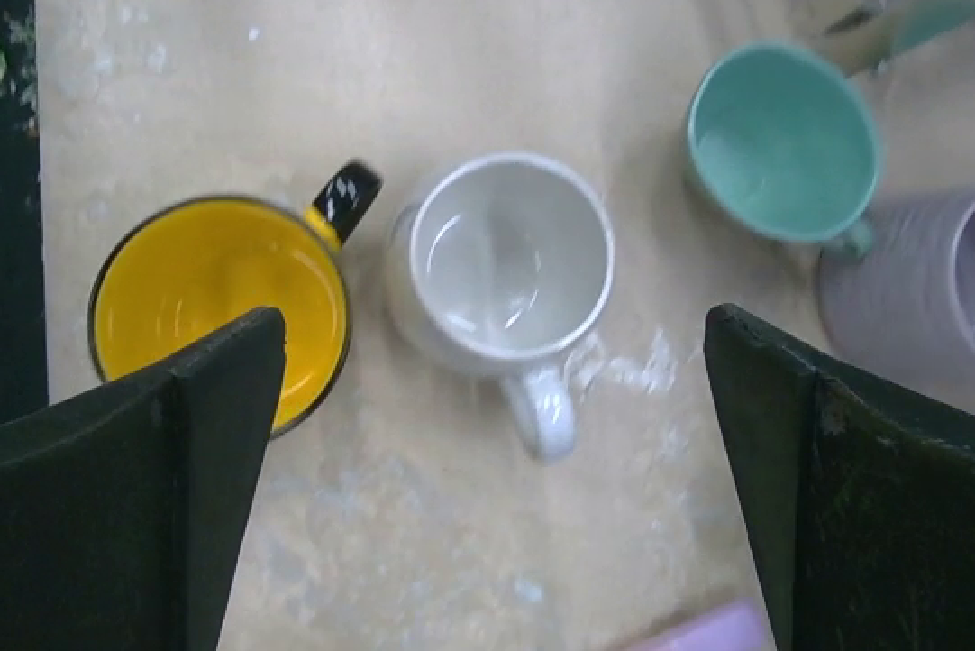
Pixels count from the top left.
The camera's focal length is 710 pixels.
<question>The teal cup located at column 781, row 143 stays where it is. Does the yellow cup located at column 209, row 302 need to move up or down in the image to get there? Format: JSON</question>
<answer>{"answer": "up"}</answer>
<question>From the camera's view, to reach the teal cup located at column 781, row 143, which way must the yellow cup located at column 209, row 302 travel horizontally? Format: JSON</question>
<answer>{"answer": "right"}</answer>
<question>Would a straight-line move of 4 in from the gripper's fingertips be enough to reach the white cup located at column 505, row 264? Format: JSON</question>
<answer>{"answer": false}</answer>
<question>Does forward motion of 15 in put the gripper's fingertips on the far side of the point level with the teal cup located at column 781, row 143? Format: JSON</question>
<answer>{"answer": true}</answer>
